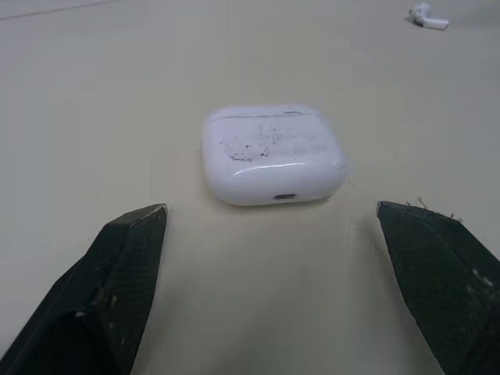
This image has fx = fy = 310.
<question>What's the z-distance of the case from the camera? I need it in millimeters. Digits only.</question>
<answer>102</answer>
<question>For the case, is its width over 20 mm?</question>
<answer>Yes.</answer>
